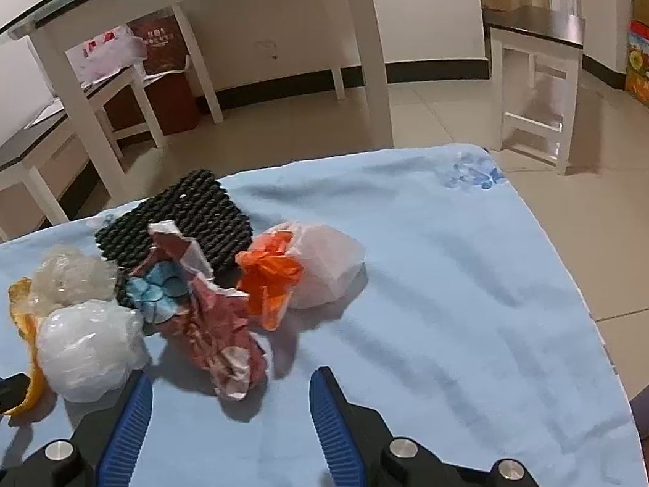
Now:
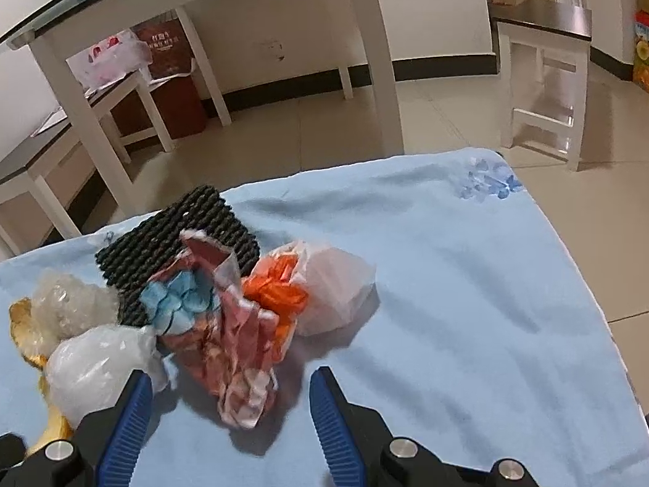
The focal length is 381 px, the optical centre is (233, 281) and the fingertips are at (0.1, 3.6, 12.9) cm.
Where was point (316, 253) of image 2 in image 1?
[311, 229]
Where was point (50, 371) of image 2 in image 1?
[40, 337]
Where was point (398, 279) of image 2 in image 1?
[388, 260]
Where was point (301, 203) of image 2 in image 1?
[295, 188]
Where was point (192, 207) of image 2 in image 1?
[189, 189]
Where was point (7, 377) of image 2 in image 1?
[2, 357]
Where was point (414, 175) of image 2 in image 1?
[403, 166]
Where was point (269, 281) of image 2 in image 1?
[267, 254]
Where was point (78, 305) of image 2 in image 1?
[78, 273]
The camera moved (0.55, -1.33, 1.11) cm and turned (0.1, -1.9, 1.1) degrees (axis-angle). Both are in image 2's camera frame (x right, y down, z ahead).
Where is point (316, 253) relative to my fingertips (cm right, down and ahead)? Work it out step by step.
Same point in image 1: (311, 229)
Lens distortion: small
With the camera's turn undone = (311, 229) rotated by (-0.1, 1.9, -1.1) degrees = (323, 228)
Parallax in y = 228 - 253 = -25 px
Pixels from centre = 228 - 281 = -53 px
Depth = (focal length * move down - pixels from centre * move ahead) / parallax = (381 * (-1.33) - (-53) * 1.11) / (-25) = (-506.73 - (-58.83)) / (-25) = -447.9 / (-25) = 17.9 cm
Right of the camera = (x - centre x) * depth / focal length = (316 - 233) * 17.9 / 381 = 3.9 cm
Down from the camera = (y - centre y) * depth / focal length = (253 - 281) * 17.9 / 381 = -1.3 cm
From the fingertips = (right, down, depth) - fingertips = (3.9, -1.3, 17.9) - (0.1, 3.6, 12.9) = (3.8, -4.9, 5.0) cm
Between the fingers? no
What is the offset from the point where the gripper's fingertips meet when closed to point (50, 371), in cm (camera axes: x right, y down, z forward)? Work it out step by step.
Same point in image 1: (40, 337)
Lens distortion: too large to triangulate
Depth by eye ≈ 18.1 cm
Right of the camera ≈ -9.7 cm
Down from the camera ≈ 4.7 cm
From the fingertips = (right, down, depth) - fingertips = (-9.7, 4.7, 18.1) - (0.1, 3.6, 12.9) = (-9.8, 1.1, 5.2) cm
Between the fingers? no
